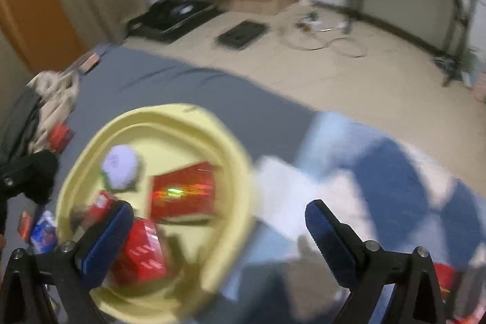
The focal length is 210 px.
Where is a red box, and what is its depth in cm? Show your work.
Position in the image: (182, 195)
Opposite edges: (180, 169), (183, 221)
Apparent size = √((183 − 180)² + (221 − 169)²) = 52 px
True size ≈ 5.7 cm
Distance = focal length × true size / apparent size = 210 × 5.7 / 52 = 23.0 cm
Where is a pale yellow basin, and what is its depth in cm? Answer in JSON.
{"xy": [171, 136], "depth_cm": 29.0}
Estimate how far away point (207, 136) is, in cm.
26.1
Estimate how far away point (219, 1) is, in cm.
154.7
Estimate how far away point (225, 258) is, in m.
0.179
